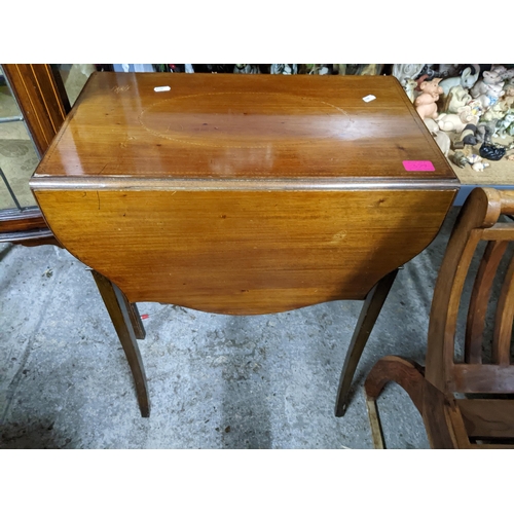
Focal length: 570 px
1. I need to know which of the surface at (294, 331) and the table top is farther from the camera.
surface at (294, 331)
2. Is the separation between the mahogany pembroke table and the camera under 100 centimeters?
yes
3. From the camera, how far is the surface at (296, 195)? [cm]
73.8
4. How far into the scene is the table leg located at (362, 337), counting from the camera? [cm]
95.2
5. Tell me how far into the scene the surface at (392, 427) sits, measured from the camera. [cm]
108.1
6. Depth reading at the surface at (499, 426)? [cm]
83.4
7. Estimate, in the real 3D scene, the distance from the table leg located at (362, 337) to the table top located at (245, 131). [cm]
39.1
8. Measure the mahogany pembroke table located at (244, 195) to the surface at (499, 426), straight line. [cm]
50.3
